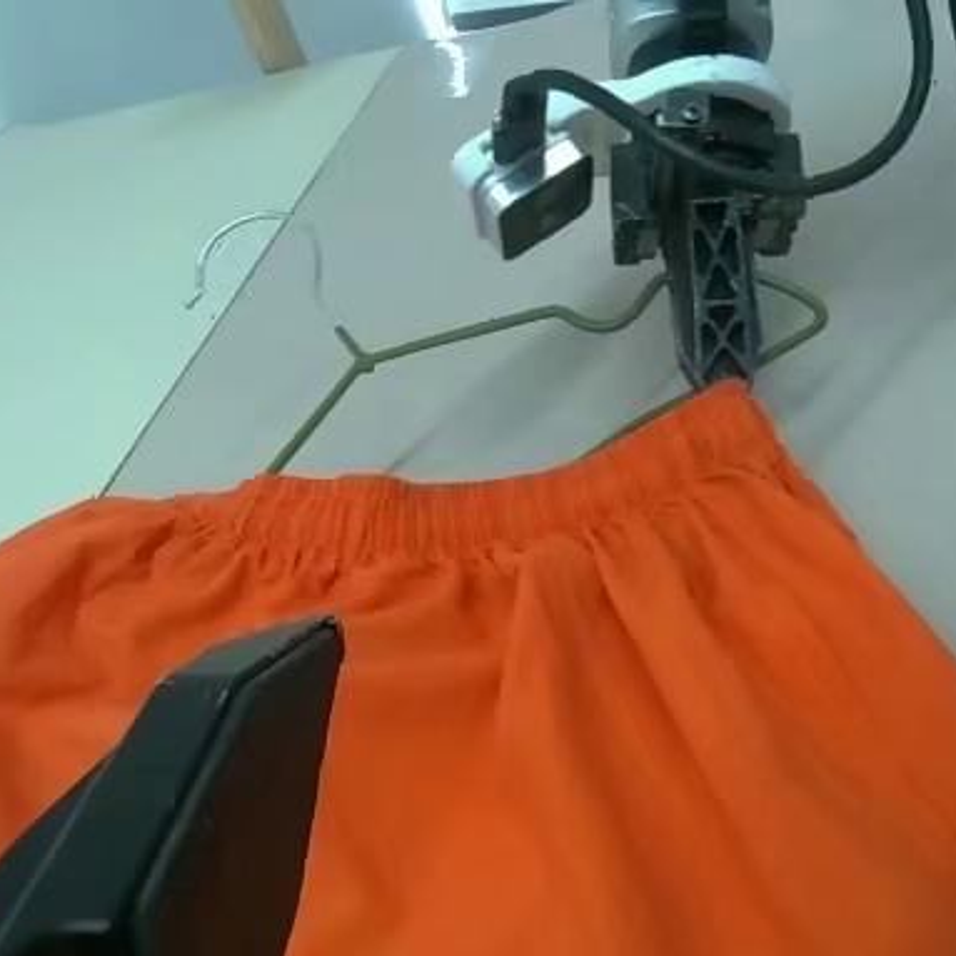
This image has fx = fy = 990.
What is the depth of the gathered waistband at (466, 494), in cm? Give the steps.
Actual span ≈ 18.4 cm
Edges: (240, 540), (773, 432)
Span in pixels = √((773 - 240)² + (540 - 432)²) = 544 px
Distance = focal length · actual span / span in pixels = 990 · 18.4 / 544 = 33.5 cm
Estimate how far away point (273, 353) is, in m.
0.474
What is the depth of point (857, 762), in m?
0.248
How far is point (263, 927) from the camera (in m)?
0.079
